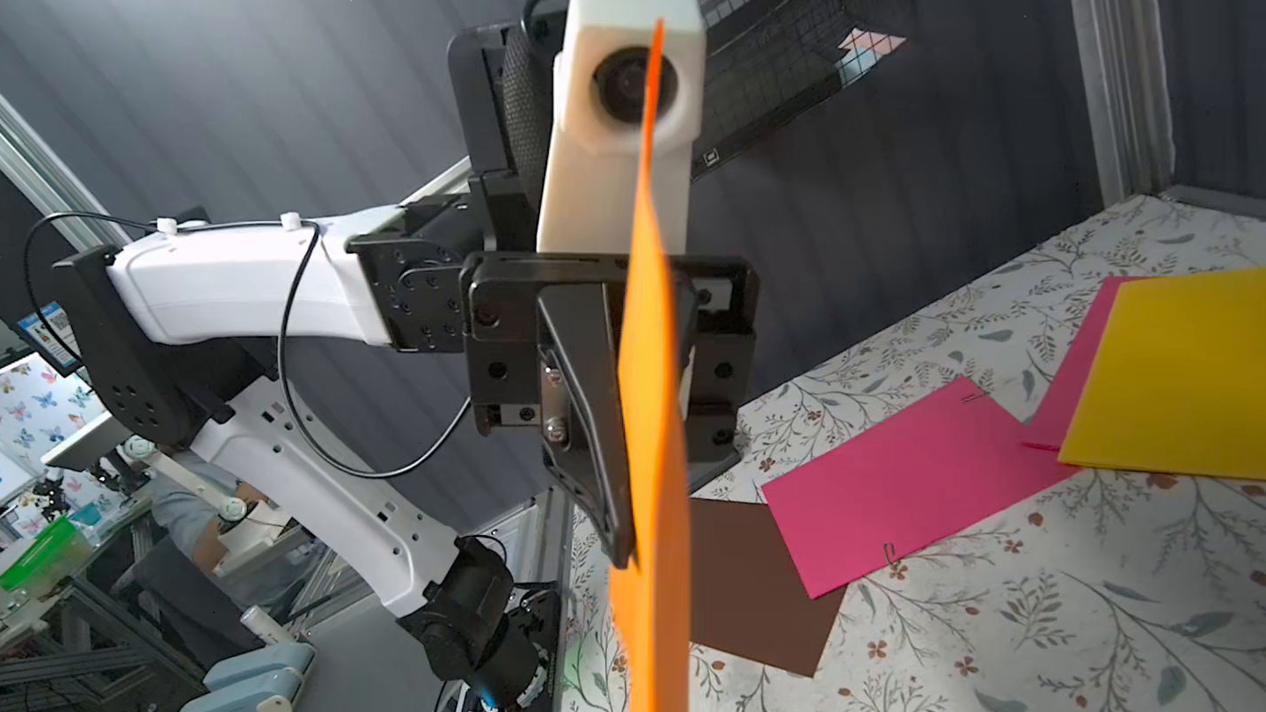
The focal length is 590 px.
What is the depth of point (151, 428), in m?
0.395
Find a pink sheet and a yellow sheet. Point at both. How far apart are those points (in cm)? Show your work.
Pink sheet: at (935, 469), depth ≈ 48.8 cm
Yellow sheet: at (1240, 370), depth ≈ 40.9 cm
Offset in the image plane ≈ 18.4 cm
Depth offset = 48.8 - 40.9 = 7.9 cm
Distance = √(offset in the image plane² + depth offset²) = √(18.4² + 7.9²) = 20.0 cm
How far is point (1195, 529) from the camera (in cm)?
35.2
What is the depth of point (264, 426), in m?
0.415
